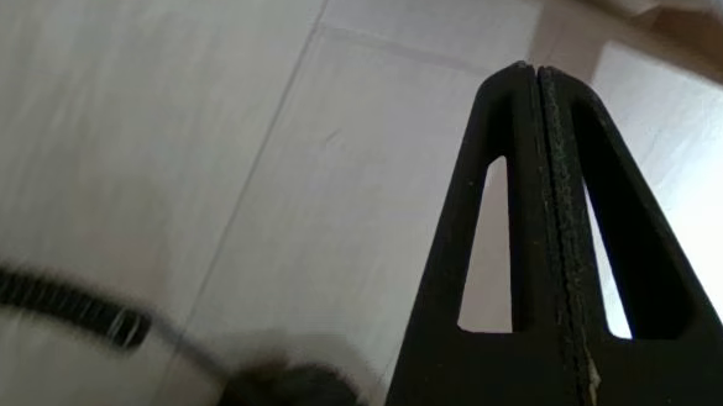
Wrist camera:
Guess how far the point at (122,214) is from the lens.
Approx. 45.8cm.

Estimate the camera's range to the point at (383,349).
Approx. 65.2cm.

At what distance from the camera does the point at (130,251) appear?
Approx. 47.5cm.

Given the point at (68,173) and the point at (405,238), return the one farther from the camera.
The point at (405,238).

